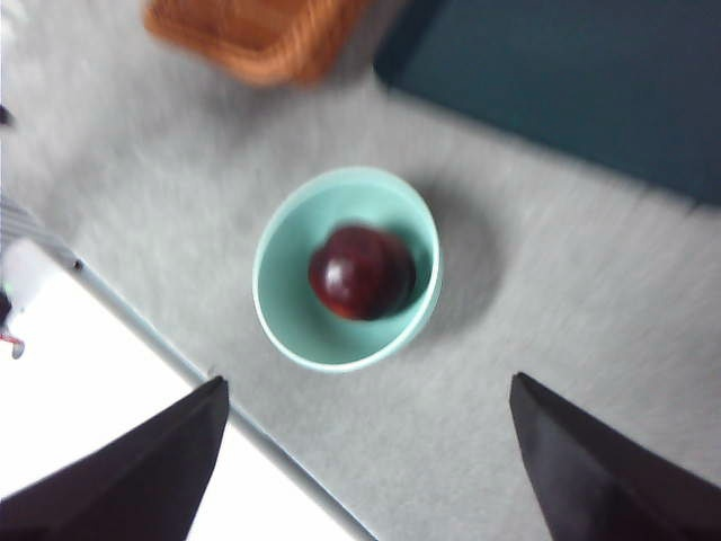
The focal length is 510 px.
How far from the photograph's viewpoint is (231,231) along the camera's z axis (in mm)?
408

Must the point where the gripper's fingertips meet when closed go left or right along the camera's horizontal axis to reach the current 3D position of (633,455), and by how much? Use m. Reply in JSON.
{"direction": "right", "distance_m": 0.042}

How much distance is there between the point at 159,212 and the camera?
0.45 m

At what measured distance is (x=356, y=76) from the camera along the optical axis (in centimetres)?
39.7

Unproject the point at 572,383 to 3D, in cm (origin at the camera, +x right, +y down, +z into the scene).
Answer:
(11.0, 6.2, 27.7)

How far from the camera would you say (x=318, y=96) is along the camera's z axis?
1.341 feet

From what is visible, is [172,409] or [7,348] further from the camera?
[7,348]

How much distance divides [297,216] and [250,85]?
0.18 meters

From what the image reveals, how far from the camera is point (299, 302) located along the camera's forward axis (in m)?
0.33

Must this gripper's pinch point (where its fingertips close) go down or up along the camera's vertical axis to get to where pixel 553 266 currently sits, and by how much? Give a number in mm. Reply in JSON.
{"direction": "up", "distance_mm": 31}

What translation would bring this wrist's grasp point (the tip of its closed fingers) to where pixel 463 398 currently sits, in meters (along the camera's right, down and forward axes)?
(0.054, 0.047, 0.176)

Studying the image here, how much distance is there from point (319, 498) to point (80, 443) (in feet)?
0.73

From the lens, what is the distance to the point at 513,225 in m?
0.31

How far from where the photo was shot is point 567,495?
9.5 cm

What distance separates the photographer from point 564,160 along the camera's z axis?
0.31 metres

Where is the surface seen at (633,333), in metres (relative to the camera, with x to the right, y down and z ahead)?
(0.140, 0.034, 0.272)

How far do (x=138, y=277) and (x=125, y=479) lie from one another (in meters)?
0.39

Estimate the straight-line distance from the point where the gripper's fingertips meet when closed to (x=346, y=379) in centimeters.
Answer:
21.6

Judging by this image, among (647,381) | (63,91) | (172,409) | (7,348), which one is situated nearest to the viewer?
(172,409)

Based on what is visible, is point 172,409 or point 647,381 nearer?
point 172,409

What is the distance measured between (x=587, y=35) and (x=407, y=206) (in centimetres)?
15.9

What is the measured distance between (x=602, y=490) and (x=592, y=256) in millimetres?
230

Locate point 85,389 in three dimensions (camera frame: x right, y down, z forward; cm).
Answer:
(-23.8, 10.1, 42.8)

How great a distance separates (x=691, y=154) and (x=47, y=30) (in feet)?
2.29

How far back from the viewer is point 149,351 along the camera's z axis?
16.17 inches

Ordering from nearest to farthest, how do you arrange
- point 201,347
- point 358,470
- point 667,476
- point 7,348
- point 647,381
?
point 667,476, point 647,381, point 358,470, point 201,347, point 7,348

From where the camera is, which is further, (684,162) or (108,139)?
(108,139)
